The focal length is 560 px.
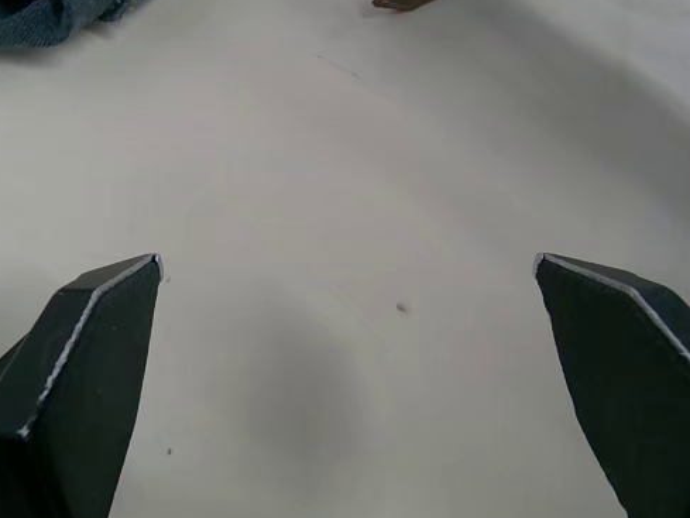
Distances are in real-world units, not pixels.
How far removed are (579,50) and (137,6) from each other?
0.746ft

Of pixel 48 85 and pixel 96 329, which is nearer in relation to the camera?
pixel 96 329

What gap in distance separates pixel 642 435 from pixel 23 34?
0.189 meters

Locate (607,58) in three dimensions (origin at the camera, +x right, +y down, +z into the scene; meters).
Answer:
(0.142, -0.109, 0.309)

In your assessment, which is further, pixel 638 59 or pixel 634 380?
pixel 638 59

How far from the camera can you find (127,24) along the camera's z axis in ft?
0.642

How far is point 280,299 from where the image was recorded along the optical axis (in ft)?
0.525

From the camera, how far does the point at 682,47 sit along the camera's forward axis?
344 mm

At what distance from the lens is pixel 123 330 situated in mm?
80

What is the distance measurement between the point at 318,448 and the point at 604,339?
81 millimetres

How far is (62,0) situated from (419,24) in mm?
161

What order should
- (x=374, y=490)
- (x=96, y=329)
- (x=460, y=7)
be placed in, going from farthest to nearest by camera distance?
(x=460, y=7) → (x=374, y=490) → (x=96, y=329)

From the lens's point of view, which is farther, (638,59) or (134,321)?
(638,59)

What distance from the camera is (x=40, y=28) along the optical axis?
0.167 metres

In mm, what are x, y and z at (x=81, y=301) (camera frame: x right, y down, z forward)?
(-34, 6, 71)

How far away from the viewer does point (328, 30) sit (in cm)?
24.0

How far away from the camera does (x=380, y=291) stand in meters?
0.174

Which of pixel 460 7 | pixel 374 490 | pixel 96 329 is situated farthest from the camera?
pixel 460 7

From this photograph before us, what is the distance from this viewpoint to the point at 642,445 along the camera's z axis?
0.245 ft

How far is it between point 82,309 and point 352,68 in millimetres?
186

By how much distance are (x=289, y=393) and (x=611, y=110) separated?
0.745 ft

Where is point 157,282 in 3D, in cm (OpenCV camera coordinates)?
(-3.4, 0.4, 9.8)

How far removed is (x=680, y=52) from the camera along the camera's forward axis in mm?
340
